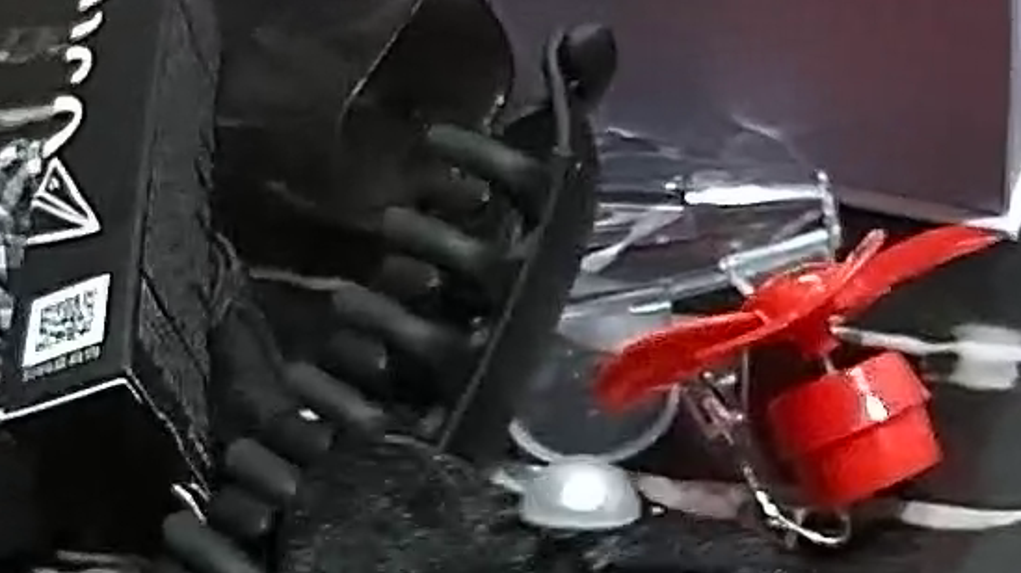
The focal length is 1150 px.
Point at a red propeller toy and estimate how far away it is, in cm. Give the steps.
Location: (856, 430)
Edges: (780, 276), (876, 494)
Span in the image = √((876 - 780)² + (494 - 276)²) = 238 px
Physical span ≈ 2.9 cm
Distance from the camera = focal length × physical span / span in the image = 1150 × 2.9 / 238 = 14.0 cm
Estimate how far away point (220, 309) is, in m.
0.152
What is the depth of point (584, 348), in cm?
17.0
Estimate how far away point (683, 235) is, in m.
0.168
